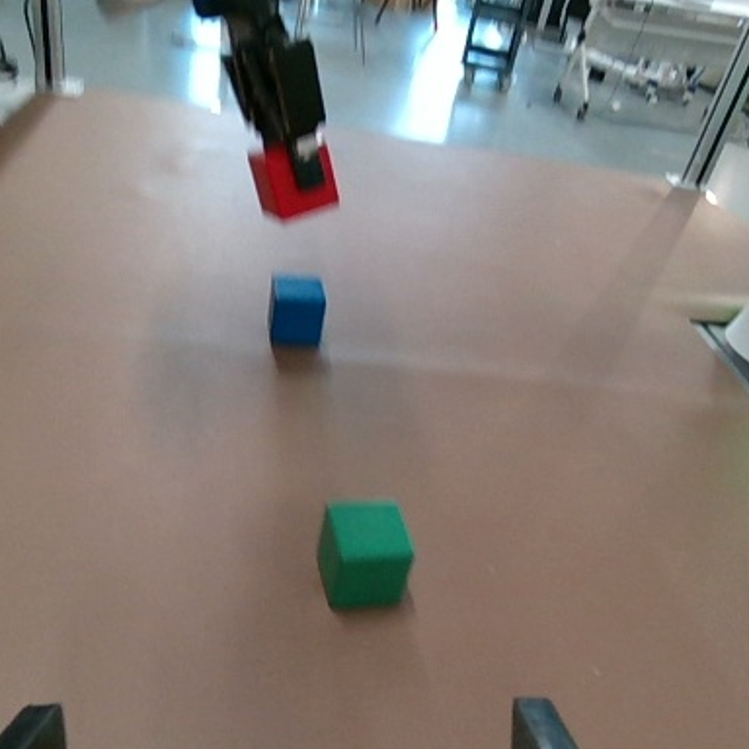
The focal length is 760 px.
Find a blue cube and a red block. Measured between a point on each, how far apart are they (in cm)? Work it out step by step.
Blue cube: at (297, 309), depth ≈ 71.9 cm
Red block: at (299, 201), depth ≈ 58.3 cm
Gap in the image plane ≈ 6.2 cm
Depth gap = 71.9 - 58.3 = 13.6 cm
Total distance = sqrt(gap in the image plane^2 + depth gap^2) = sqrt(6.2^2 + 13.6^2) = 14.9 cm
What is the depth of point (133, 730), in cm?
40.4
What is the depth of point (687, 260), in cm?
112.8
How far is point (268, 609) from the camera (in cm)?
48.3
